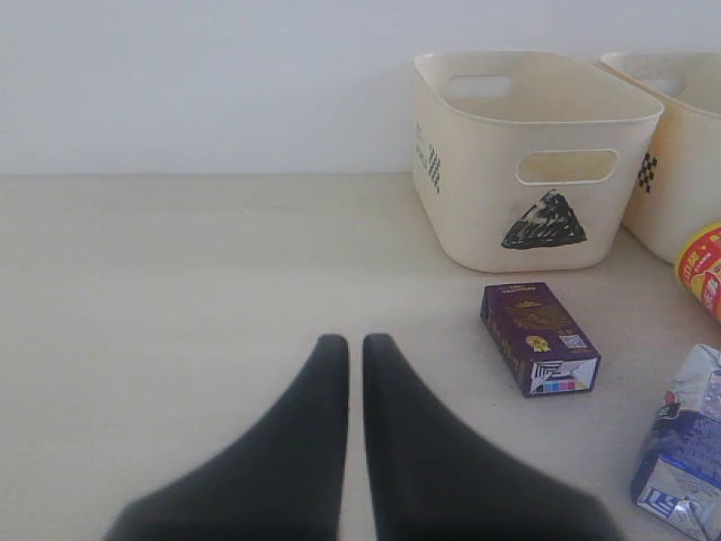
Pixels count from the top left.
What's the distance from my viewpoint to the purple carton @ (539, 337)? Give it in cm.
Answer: The purple carton @ (539, 337) appears at a camera distance of 37 cm.
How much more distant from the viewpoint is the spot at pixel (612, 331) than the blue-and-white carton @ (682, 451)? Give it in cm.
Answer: Measured from the camera, the spot at pixel (612, 331) sits behind the blue-and-white carton @ (682, 451) by 15 cm.
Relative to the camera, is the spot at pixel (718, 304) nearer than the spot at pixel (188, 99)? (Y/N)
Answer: Y
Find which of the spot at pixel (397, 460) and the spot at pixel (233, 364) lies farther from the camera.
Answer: Of the spot at pixel (397, 460) and the spot at pixel (233, 364), the one with the larger depth is the spot at pixel (233, 364).
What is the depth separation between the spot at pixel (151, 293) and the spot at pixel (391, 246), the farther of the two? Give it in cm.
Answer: The camera's distance to the spot at pixel (391, 246) is greater than its distance to the spot at pixel (151, 293) by 8 cm.
